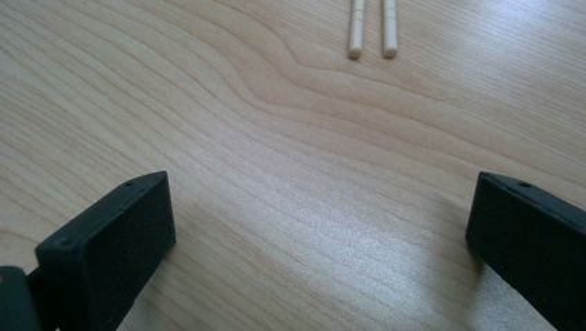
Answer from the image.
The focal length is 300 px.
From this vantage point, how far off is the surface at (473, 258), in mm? 93
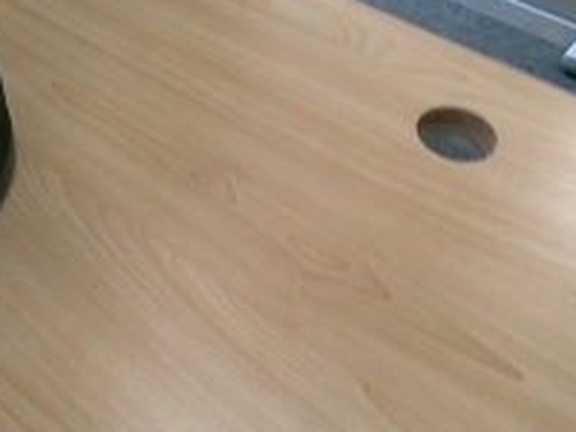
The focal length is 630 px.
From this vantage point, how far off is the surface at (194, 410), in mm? 267
